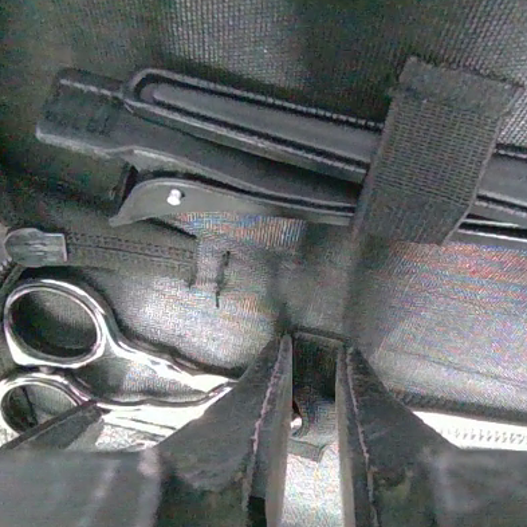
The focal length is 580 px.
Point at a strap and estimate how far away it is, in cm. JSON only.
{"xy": [427, 141], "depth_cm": 10.0}
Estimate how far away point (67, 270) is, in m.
0.137
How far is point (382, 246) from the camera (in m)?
0.125
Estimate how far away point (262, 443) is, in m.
0.083
